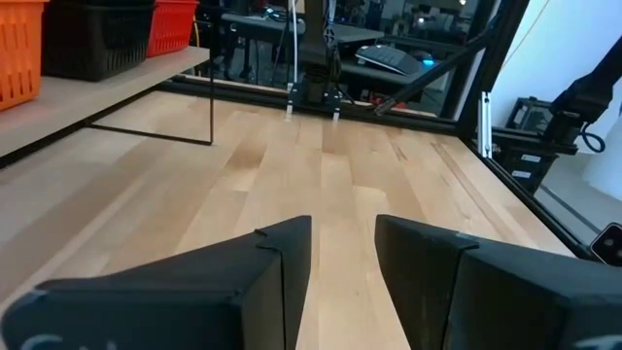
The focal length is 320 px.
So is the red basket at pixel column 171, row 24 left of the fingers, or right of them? left
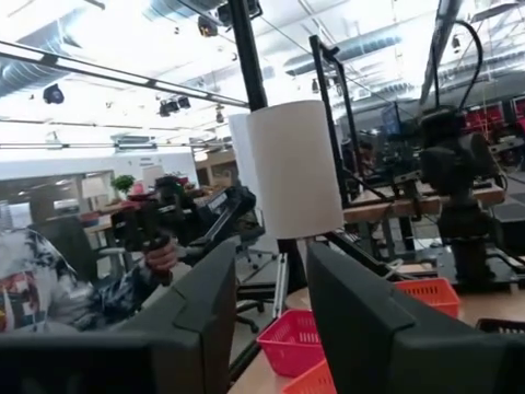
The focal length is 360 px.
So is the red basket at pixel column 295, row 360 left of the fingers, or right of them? right
